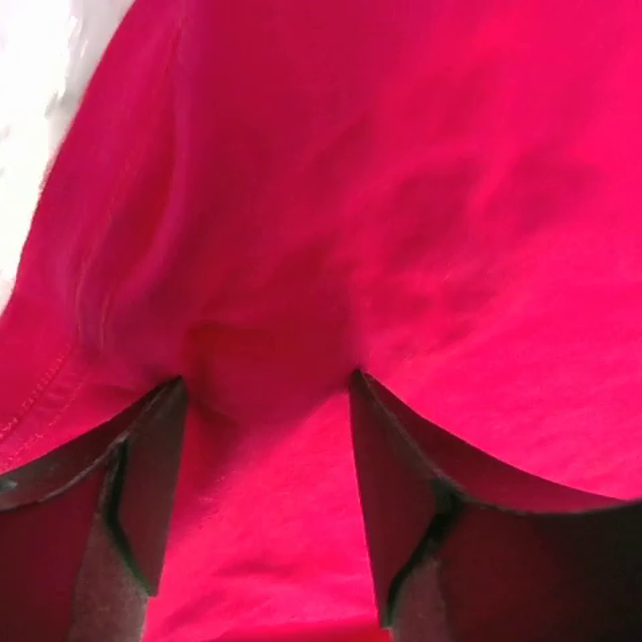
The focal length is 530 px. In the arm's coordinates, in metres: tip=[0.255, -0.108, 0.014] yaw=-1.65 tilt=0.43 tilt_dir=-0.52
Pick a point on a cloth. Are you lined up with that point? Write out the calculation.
Cloth: at (430, 194)
Going straight down, the gripper lands at: (261, 380)
Offset right in the image ~ 0.046 m
Offset up in the image ~ 0.052 m
Image right, in the arm's axes = (cos(yaw), sin(yaw)) = (cos(-1.65), sin(-1.65)) = (-0.079, -0.997)
Image up, in the arm's axes = (-sin(yaw), cos(yaw)) = (0.997, -0.079)
Move = offset right * image right + offset up * image up = 0.046 * (-0.079, -0.997) + 0.052 * (0.997, -0.079) = (0.048, -0.050) m
Target = tip + move = (0.255, -0.108) + (0.048, -0.050) = (0.303, -0.158) m
Distance to move = sqrt(0.048**2 + (-0.050)**2) = 0.069 m
Lined up (within 0.02 m)? 0.069 >= 0.02, so no
